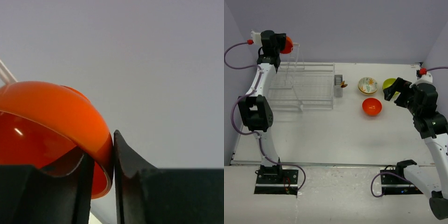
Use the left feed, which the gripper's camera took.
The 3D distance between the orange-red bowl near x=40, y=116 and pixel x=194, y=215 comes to 7.9 centimetres.
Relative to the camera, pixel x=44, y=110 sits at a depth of 9.3 centimetres.
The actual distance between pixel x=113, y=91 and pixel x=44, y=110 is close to 20.2 centimetres.
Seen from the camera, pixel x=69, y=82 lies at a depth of 29.6 centimetres.
